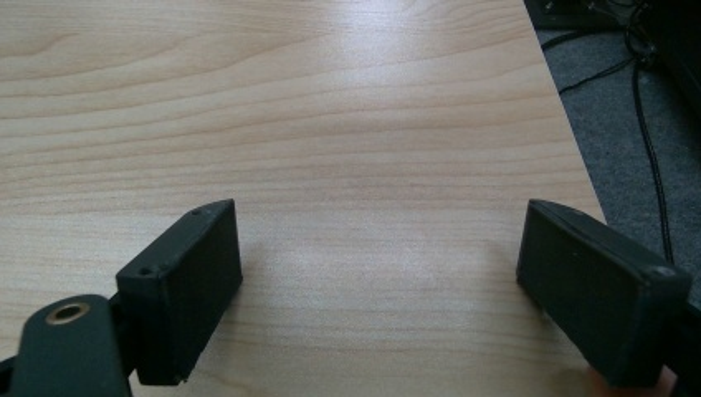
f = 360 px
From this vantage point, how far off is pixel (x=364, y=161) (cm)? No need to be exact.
12 cm.
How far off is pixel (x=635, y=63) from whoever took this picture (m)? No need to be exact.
1.05 m.
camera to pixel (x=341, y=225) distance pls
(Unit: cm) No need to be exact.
11 cm.
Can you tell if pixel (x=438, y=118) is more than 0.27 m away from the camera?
No.
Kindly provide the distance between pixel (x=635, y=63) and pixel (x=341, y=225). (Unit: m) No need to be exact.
1.33 m.
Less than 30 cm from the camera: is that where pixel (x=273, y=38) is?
Yes.
